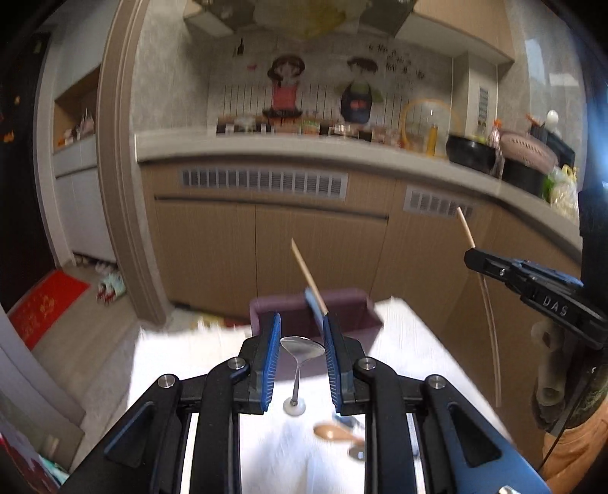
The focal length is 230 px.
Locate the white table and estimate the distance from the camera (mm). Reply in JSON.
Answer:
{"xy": [410, 342], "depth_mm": 424}

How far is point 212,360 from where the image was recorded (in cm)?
35.9

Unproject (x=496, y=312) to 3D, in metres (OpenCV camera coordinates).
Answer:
(0.691, 0.192, 0.609)

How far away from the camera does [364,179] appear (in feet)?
2.24

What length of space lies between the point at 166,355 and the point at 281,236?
1.833 feet

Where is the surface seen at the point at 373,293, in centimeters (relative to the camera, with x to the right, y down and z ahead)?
(27.7, 13.9, 88.6)

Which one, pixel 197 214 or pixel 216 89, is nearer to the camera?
pixel 197 214

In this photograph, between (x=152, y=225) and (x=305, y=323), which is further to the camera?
(x=152, y=225)

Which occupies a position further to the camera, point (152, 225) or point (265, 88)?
point (265, 88)

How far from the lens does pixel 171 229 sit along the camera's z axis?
0.86 metres

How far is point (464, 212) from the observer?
67.5 cm

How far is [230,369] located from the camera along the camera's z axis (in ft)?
0.23

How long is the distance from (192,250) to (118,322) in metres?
0.69

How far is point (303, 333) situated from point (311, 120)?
1.13 m

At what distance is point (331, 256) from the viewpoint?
2.721 feet

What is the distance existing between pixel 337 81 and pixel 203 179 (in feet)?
2.88

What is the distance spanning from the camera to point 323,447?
245mm

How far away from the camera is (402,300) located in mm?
885
